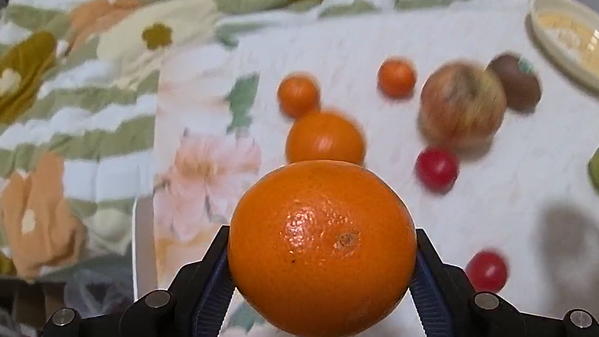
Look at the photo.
the small red fruit at (x=435, y=166) width across (metres):
0.03
the small red fruit at (x=435, y=166) distance from lens (metres):
0.25
